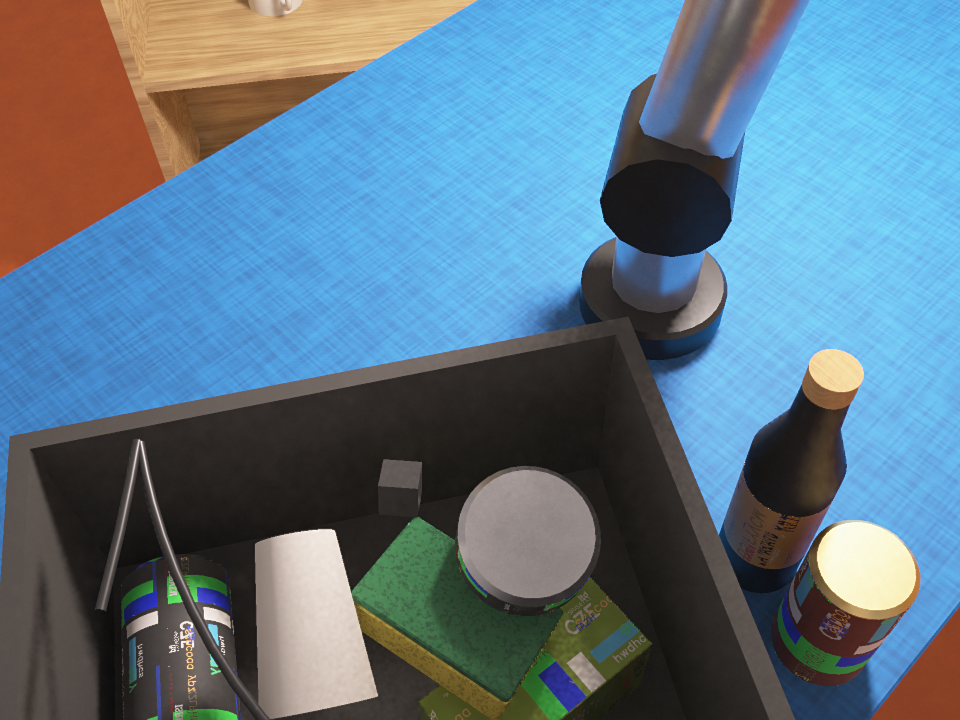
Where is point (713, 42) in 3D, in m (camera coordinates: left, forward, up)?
(-0.148, 0.641, 0.201)

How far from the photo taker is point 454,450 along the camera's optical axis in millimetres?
733

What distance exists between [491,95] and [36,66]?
1.905 meters

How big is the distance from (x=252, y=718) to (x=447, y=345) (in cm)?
34.4

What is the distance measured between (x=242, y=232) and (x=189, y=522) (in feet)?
1.112

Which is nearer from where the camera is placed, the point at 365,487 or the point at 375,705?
the point at 375,705

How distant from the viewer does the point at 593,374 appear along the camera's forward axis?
2.286ft

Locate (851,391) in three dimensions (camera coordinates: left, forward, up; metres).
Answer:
(-0.206, 0.563, -0.017)

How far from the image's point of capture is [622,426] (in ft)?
2.284

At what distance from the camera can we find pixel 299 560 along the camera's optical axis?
1.867 feet

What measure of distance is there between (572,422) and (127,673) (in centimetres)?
34.3

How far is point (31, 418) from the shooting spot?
2.766 feet

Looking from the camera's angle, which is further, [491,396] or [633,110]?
[633,110]

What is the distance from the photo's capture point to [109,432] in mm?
628

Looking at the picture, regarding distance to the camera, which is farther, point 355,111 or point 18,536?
point 355,111

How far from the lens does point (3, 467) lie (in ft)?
2.673

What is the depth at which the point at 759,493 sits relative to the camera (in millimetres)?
646
